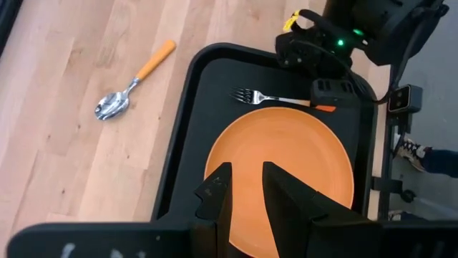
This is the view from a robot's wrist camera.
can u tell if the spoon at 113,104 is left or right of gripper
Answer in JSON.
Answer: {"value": "left"}
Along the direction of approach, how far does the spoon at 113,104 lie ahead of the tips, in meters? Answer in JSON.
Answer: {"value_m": 0.289}
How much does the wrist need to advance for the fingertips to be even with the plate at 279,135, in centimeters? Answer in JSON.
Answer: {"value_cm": 29.1}
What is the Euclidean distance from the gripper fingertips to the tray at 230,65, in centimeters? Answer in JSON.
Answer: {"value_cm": 35.7}
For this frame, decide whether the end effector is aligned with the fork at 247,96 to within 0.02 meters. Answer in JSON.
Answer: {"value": false}
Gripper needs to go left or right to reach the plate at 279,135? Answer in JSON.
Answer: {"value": "right"}
